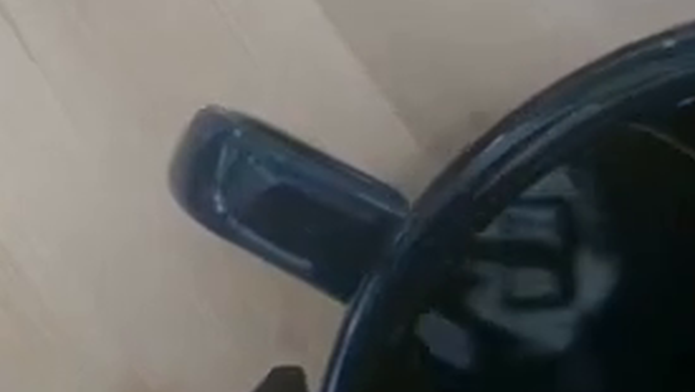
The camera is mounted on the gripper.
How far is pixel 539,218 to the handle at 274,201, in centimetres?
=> 6
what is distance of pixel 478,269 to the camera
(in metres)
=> 0.16
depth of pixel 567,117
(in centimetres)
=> 9
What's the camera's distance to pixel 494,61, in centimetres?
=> 18
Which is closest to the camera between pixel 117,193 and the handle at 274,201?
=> handle at 274,201
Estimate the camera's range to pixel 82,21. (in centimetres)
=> 19
